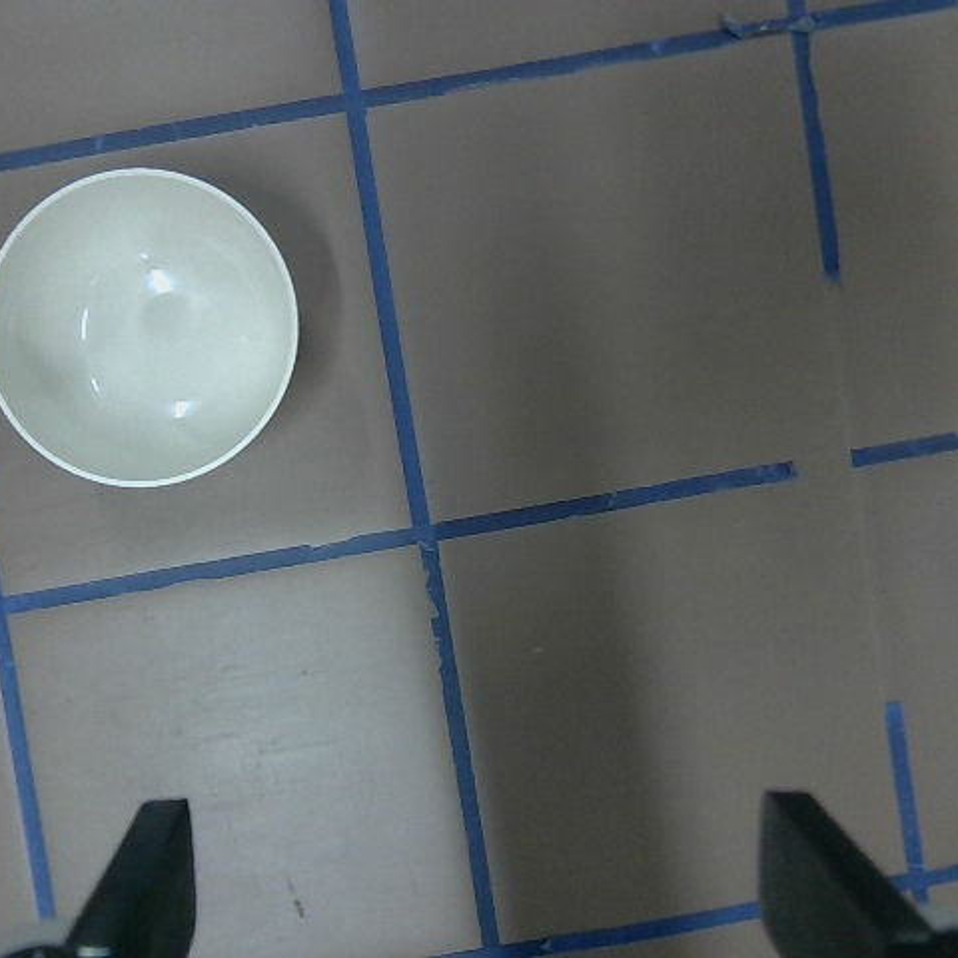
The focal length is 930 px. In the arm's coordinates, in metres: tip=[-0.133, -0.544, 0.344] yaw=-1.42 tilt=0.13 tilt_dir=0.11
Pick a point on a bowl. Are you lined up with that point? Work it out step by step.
Bowl: at (142, 324)
Spot straight below the gripper: (424, 594)
Offset right in the image: about -0.150 m
Offset up in the image: about 0.150 m
Image right, in the arm's axes = (cos(yaw), sin(yaw)) = (cos(-1.42), sin(-1.42)) = (0.150, -0.989)
Image up, in the arm's axes = (-sin(yaw), cos(yaw)) = (0.989, 0.150)
Move = offset right * image right + offset up * image up = -0.150 * (0.150, -0.989) + 0.150 * (0.989, 0.150) = (0.126, 0.171) m
New position = tip + move = (-0.133, -0.544) + (0.126, 0.171) = (-0.007, -0.373) m
Distance to move = sqrt(0.126^2 + 0.171^2) = 0.212 m
Lined up (within 0.02 m)? 0.212 >= 0.02, so no
